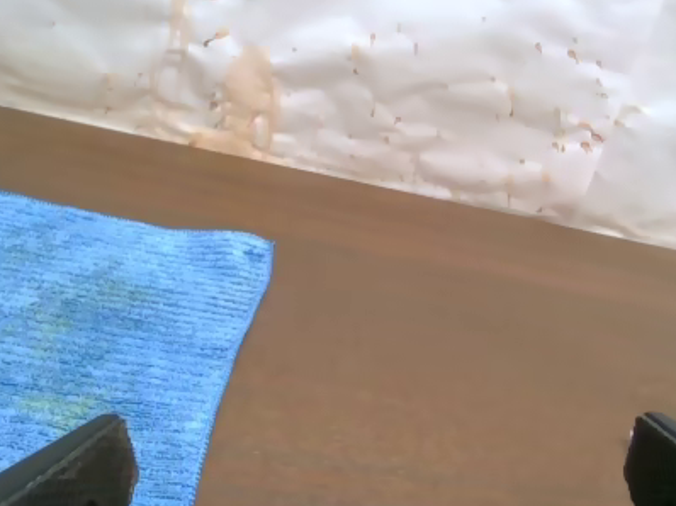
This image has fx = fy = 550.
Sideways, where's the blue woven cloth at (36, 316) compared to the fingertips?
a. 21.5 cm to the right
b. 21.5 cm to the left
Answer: b
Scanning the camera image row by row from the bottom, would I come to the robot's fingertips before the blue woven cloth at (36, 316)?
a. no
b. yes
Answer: b
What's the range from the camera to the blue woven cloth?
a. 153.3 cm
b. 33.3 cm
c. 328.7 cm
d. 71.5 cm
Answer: b
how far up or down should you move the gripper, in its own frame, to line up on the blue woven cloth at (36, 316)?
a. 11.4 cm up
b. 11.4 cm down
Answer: b
